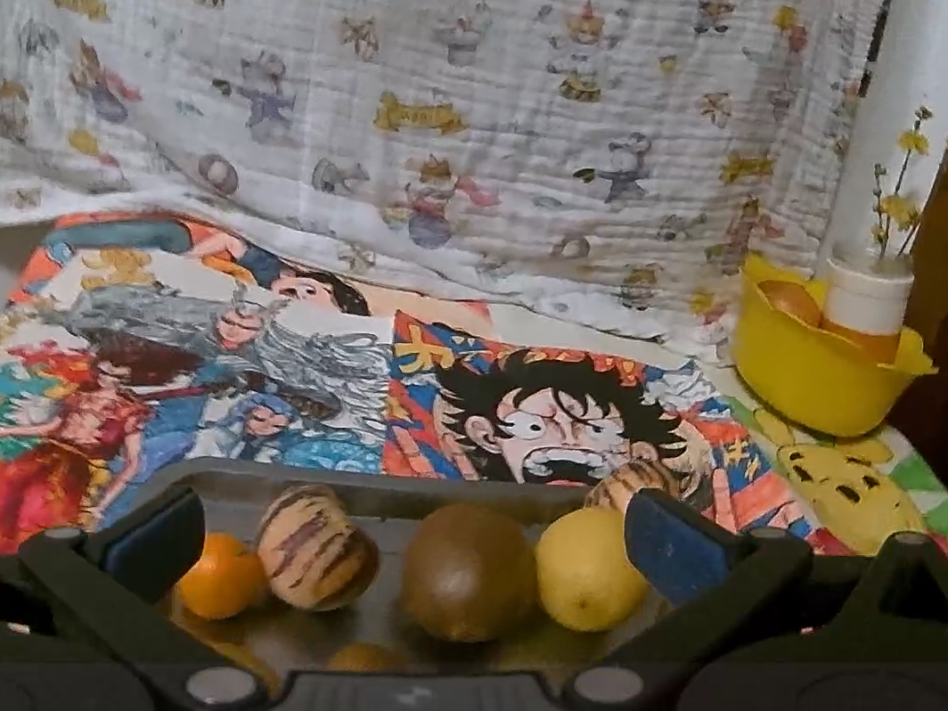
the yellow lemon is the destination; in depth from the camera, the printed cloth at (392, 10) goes closer
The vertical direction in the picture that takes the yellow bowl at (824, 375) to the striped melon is down.
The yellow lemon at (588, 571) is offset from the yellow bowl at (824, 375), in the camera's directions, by 26.3 centimetres to the left, 6.5 centimetres down and 20.8 centimetres back.
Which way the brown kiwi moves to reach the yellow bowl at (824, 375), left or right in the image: right.
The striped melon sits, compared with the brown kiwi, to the left in the photo.
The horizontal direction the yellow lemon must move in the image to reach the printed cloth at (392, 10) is left.
